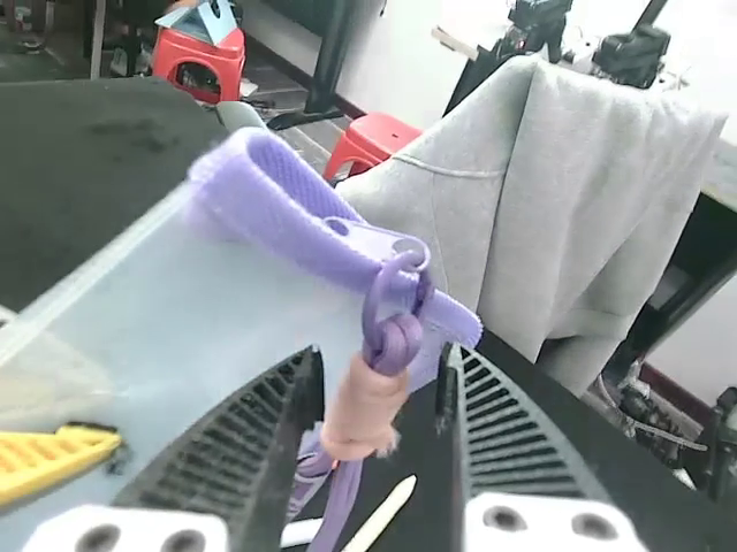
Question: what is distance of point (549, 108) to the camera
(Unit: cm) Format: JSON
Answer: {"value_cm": 51.2}

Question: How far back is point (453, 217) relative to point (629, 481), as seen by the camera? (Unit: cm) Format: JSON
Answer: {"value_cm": 10.9}

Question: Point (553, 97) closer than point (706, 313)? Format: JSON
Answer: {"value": true}

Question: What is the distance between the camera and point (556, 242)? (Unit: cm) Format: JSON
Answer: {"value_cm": 56.8}

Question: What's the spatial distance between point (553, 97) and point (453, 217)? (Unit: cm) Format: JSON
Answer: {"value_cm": 15.0}

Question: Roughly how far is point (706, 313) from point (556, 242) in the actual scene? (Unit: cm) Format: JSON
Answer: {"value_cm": 138.4}

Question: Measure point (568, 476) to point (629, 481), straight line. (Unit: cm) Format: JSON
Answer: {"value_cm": 43.3}

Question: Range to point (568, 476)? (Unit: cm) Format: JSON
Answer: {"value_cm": 8.3}

